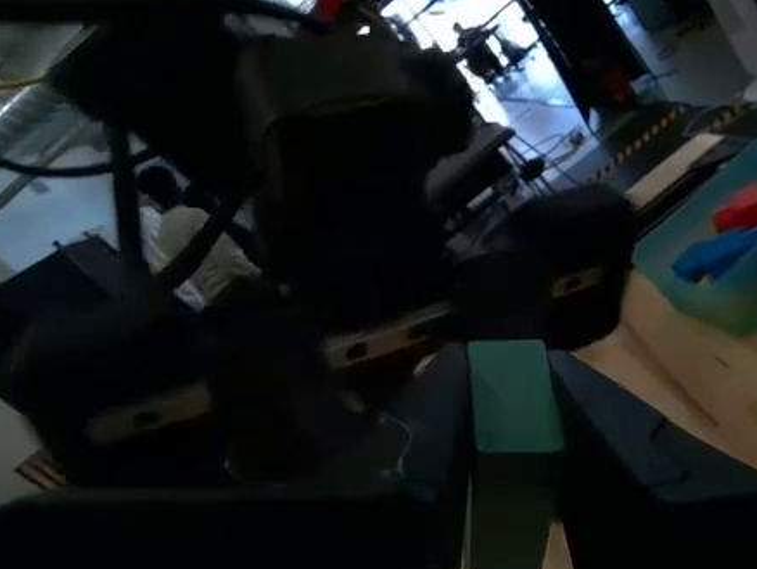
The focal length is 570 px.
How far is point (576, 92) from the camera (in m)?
3.778
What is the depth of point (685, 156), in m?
0.757
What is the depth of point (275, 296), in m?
0.173
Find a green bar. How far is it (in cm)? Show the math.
Position in the image: (508, 403)
Edges: (475, 459), (560, 461)
Apparent size = √((560 − 475)² + (461 − 459)²) = 85 px
Real size ≈ 1.3 cm
Depth = focal length × real size / apparent size = 570 × 1.3 / 85 = 8.7 cm
